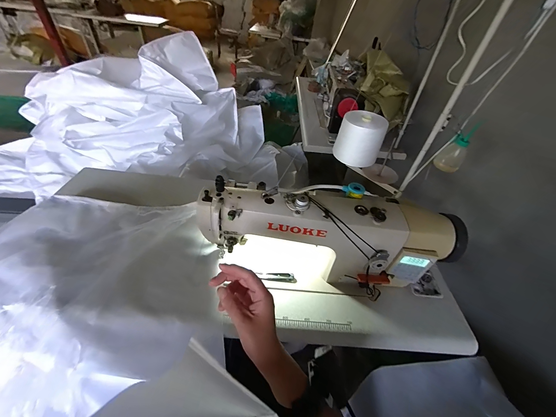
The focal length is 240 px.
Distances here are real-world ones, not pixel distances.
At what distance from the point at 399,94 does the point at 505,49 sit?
64.8 centimetres

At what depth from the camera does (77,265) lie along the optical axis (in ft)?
1.851

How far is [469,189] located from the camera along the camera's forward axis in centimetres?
92.0

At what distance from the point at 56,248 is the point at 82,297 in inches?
6.53

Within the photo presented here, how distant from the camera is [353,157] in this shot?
34.06 inches

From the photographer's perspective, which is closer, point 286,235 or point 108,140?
point 286,235

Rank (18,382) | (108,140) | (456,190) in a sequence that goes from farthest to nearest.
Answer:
(108,140) > (456,190) > (18,382)

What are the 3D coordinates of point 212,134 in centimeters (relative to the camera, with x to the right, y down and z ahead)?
(-36.5, -41.2, 130.8)

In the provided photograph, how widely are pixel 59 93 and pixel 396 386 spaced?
172.8 centimetres

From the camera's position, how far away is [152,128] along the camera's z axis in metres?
1.120

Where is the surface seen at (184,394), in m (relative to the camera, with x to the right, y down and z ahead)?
(-0.133, 0.264, 0.335)

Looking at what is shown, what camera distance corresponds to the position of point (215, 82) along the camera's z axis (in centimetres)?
140.9

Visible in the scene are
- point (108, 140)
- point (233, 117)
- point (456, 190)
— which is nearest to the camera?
point (456, 190)

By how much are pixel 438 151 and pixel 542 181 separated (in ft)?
0.961

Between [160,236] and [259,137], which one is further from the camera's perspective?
[259,137]

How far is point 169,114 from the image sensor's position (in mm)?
1169

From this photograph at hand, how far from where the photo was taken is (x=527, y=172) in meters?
0.739

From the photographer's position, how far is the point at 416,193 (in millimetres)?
1221

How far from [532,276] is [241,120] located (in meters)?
1.549

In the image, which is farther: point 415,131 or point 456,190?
point 415,131

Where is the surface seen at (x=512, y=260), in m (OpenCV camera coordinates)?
(0.521, 0.116, 0.523)

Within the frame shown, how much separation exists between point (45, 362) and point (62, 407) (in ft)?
0.552

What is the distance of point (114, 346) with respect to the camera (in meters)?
0.506
